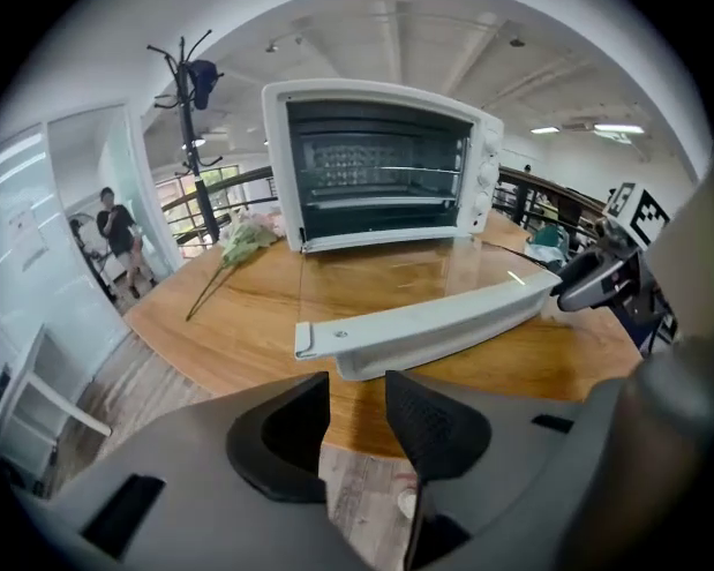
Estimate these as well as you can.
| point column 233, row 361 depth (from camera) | 0.144 m |
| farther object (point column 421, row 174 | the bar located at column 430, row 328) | Point column 421, row 174 |
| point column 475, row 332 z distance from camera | 0.140 m |
